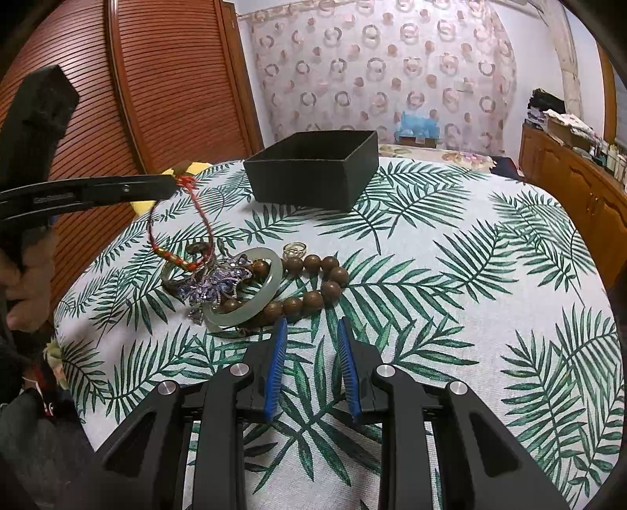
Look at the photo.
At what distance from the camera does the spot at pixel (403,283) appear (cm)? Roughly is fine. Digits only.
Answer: 16
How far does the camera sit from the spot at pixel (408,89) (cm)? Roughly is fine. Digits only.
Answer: 147
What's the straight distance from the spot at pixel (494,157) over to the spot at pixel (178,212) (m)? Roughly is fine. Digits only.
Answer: 1.56
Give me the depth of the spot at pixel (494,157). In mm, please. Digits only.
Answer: 1020
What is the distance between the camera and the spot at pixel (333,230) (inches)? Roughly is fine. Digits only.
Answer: 9
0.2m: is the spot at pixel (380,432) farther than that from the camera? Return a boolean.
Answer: false
